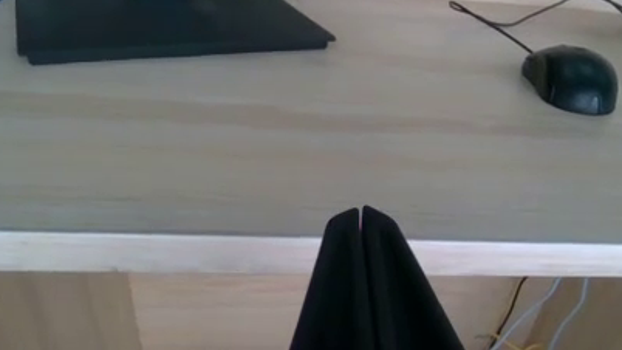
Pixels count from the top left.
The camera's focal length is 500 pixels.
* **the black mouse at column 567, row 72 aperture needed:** 6.9 cm
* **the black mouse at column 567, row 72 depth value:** 34.8 cm
